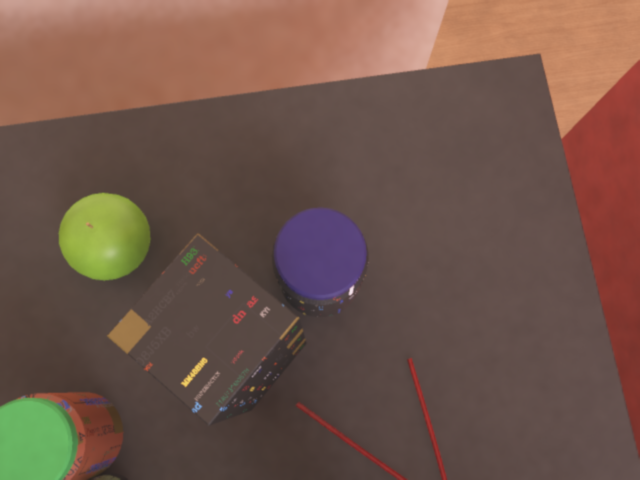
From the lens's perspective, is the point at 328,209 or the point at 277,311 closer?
the point at 277,311

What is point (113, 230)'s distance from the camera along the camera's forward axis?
21.41 inches

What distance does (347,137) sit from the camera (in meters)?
0.636

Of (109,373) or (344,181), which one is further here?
(344,181)

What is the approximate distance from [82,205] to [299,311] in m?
0.211

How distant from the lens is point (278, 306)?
366 millimetres

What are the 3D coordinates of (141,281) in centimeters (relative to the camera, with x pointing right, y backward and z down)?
(-16.7, -60.4, 3.9)

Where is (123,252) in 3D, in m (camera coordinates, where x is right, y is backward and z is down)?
(-0.168, -0.550, 0.011)

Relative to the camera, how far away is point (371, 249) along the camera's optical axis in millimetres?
611

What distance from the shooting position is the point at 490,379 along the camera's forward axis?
584 mm

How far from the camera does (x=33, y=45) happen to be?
949 millimetres

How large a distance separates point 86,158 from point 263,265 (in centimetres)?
20.5

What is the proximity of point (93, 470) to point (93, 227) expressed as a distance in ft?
0.647

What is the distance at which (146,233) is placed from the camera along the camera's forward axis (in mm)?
571

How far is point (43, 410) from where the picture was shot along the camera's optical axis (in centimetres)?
46.1

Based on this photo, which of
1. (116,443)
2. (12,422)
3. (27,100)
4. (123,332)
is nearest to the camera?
(123,332)

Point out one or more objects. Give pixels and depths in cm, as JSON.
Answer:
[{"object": "box", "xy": [210, 334], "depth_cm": 36.3}]

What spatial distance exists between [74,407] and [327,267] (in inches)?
8.56
